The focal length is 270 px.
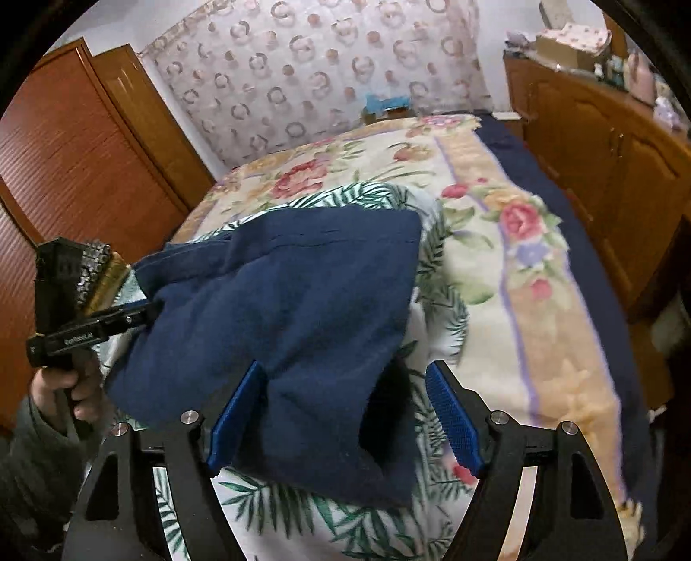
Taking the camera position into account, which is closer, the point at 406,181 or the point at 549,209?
the point at 549,209

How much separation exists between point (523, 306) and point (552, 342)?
0.268 feet

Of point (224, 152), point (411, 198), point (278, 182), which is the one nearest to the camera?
point (411, 198)

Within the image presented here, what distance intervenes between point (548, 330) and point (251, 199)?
106.4 cm

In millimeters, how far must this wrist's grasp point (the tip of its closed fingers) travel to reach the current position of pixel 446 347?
273

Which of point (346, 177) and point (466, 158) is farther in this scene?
point (346, 177)

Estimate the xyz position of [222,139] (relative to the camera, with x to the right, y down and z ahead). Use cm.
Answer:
(-94.9, -123.6, 171.5)

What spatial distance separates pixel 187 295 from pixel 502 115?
6.264ft

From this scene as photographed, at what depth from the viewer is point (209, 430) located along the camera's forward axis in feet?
0.227

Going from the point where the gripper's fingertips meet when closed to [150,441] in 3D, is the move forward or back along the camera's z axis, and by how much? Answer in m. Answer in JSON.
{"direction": "back", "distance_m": 0.068}

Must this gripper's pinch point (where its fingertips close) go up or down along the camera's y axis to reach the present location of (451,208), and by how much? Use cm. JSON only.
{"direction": "up", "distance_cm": 24.3}

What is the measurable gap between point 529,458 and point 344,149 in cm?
115.0

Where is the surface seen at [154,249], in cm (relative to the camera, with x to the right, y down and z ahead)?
(-86.5, -22.5, 101.6)

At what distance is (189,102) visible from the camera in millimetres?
1412

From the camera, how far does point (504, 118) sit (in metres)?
1.198

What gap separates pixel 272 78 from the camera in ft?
4.346

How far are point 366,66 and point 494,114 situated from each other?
0.855 meters

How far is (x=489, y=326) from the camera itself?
38.5 cm

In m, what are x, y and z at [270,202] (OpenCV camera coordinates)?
(-0.268, -0.348, 0.925)

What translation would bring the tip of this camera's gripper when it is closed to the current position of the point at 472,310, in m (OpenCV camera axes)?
(0.206, -0.016, 0.282)

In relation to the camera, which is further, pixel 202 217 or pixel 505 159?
pixel 202 217

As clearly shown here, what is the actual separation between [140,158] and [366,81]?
4.506 ft

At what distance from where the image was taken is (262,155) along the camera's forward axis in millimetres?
1826

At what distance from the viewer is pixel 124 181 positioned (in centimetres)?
82.6

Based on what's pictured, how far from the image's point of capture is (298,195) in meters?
0.875

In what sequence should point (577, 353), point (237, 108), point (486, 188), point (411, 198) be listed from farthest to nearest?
point (237, 108) → point (486, 188) → point (577, 353) → point (411, 198)

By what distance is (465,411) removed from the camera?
0.259 ft
